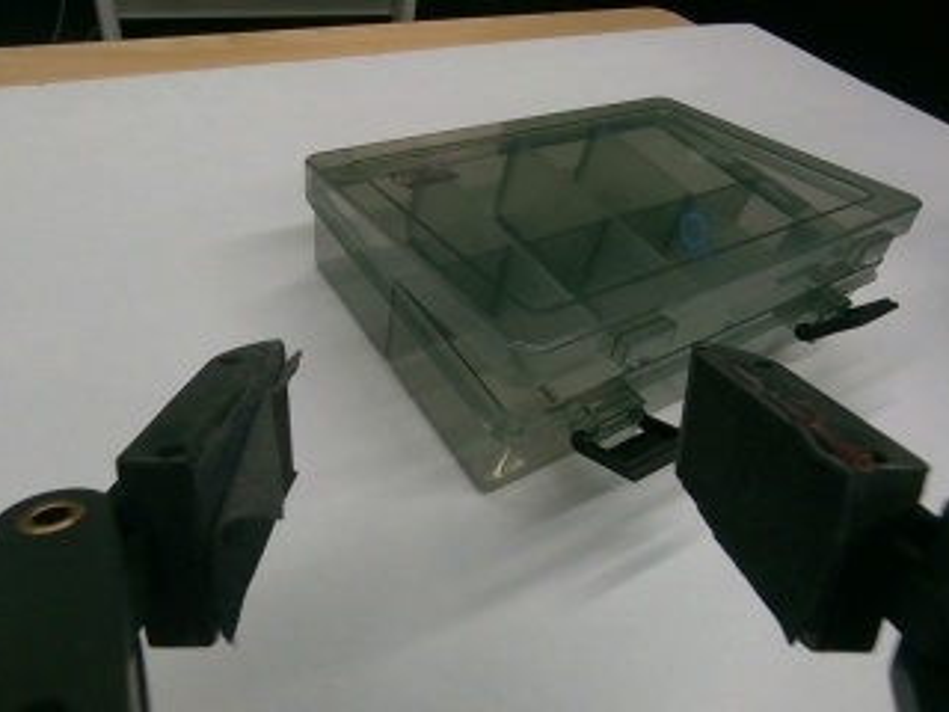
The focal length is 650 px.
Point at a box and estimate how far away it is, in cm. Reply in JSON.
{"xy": [564, 244], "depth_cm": 24.7}
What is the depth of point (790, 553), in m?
0.07
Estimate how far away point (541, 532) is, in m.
0.20
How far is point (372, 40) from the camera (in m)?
0.49
